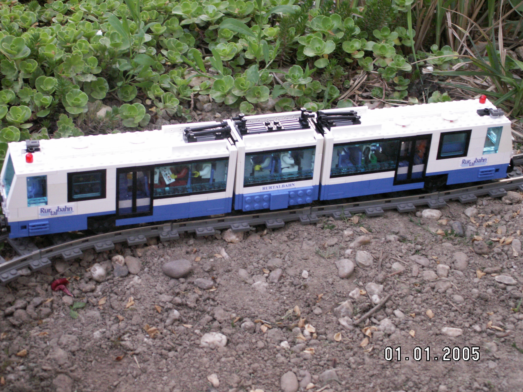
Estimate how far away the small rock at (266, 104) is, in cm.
103.1
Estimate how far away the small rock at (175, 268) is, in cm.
77.2
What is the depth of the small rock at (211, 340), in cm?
70.2
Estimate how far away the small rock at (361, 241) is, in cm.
84.2
